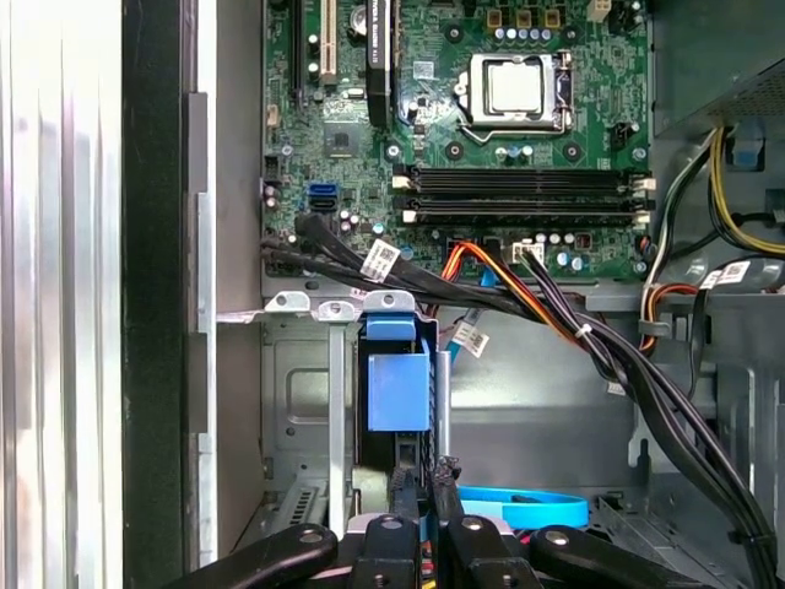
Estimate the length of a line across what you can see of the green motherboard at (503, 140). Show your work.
Real span ~ 24.4 cm
Endpoints: (264, 140), (648, 140)
Span in the image = 648 - 264 = 384 px
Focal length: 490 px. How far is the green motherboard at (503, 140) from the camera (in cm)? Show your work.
Distance = focal length * real span / span in the image = 490 * 24.4 / 384 = 31.1 cm
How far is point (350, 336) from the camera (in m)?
0.172
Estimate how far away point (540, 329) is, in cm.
32.5
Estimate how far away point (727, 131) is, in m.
0.297
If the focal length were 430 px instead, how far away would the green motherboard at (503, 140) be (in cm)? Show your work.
Distance = focal length * real span / span in the image = 430 * 24.4 / 384 = 27.3 cm
